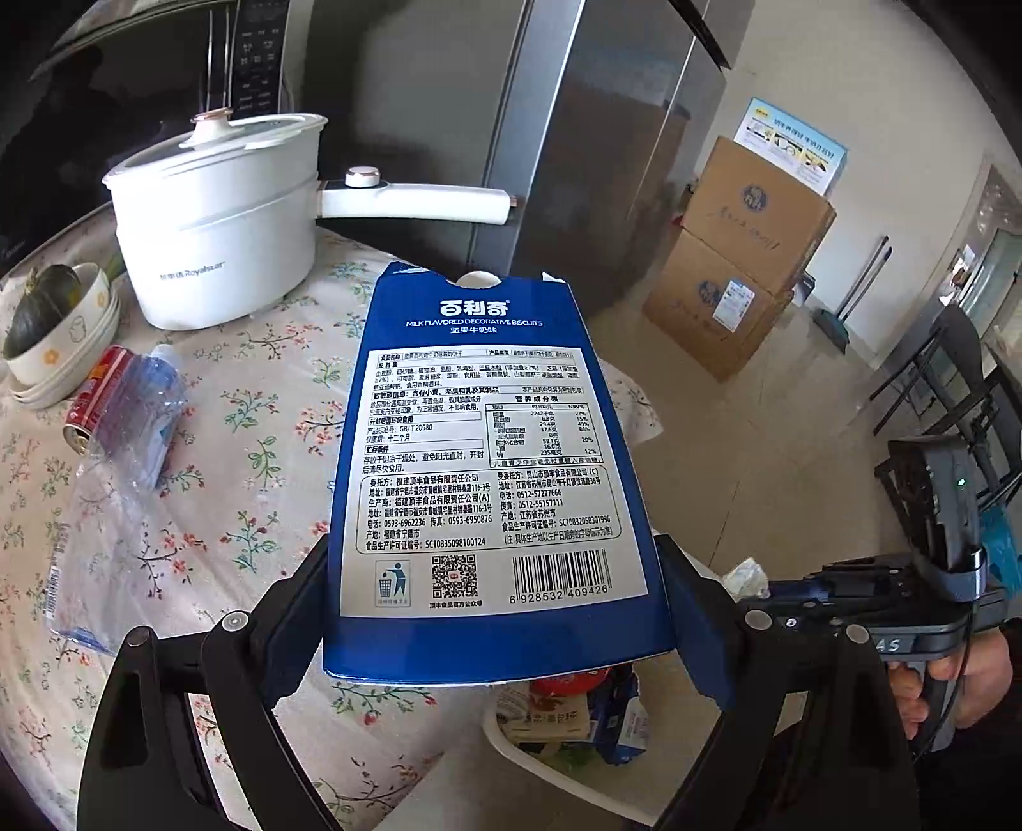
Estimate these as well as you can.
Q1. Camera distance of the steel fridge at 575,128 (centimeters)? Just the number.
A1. 38.2

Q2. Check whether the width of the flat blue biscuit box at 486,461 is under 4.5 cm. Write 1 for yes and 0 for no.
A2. 0

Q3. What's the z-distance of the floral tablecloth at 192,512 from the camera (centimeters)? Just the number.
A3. 19.6

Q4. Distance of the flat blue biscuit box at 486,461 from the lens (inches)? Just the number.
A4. 4.5

